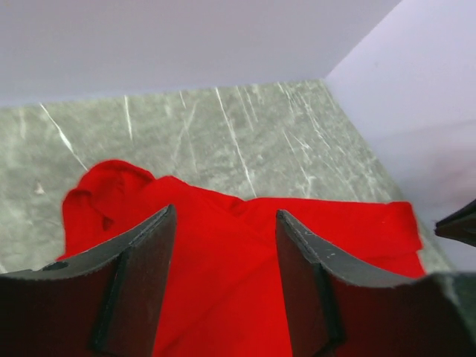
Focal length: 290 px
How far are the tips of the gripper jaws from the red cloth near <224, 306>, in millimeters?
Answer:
The straight-line distance between the gripper tips and the red cloth near <224, 306> is 178 mm.
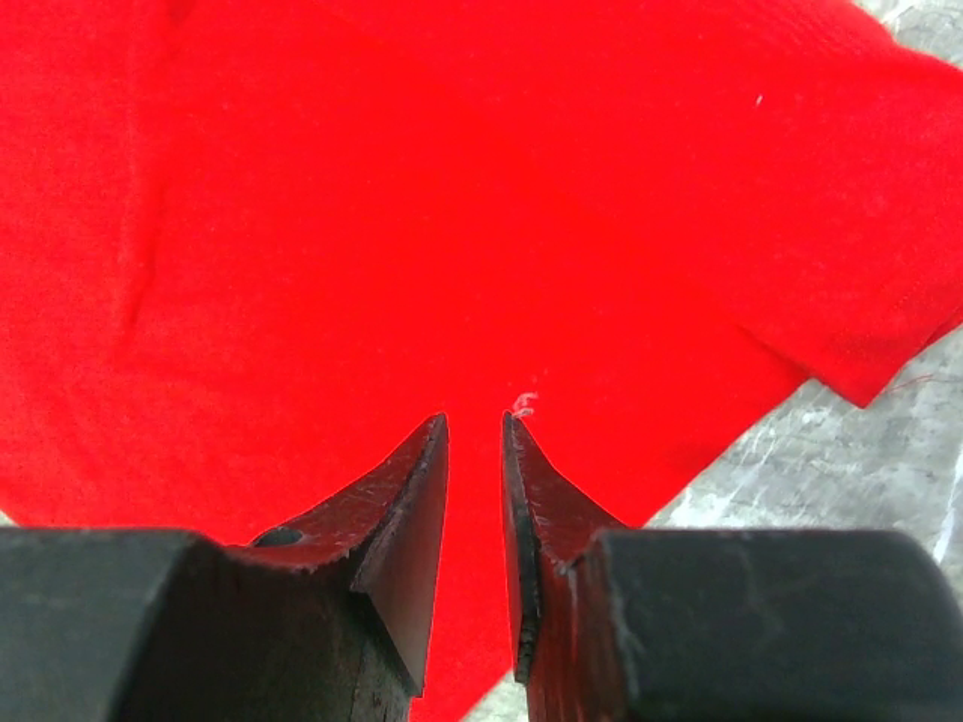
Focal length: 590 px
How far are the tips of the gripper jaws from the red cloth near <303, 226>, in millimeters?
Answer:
The straight-line distance between the gripper tips and the red cloth near <303, 226> is 126 mm.
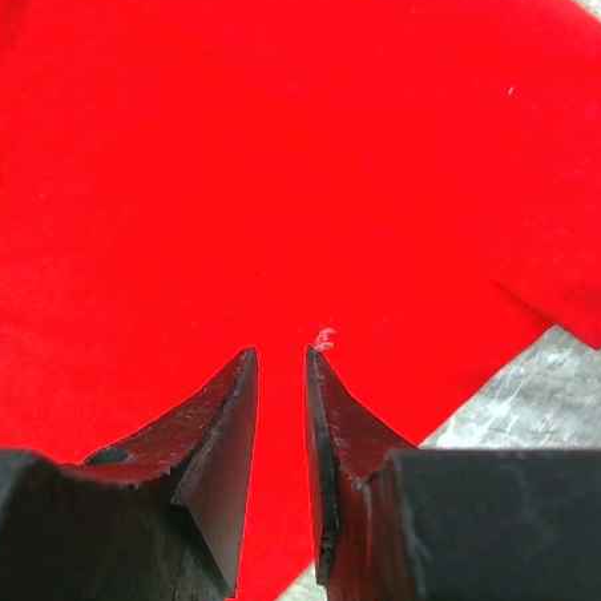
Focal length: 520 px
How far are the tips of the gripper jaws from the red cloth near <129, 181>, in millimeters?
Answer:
The straight-line distance between the gripper tips and the red cloth near <129, 181> is 129 mm.
